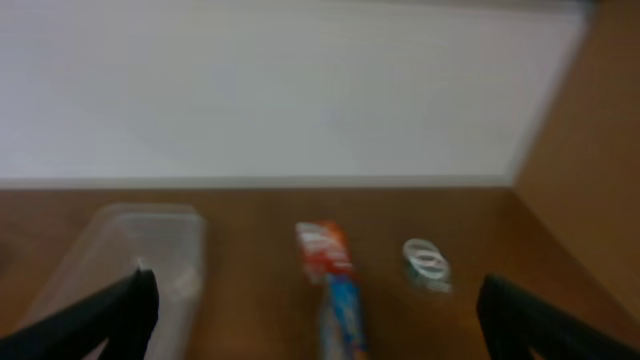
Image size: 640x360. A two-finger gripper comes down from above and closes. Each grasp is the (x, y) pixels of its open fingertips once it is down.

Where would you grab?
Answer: [[397, 267], [449, 266]]

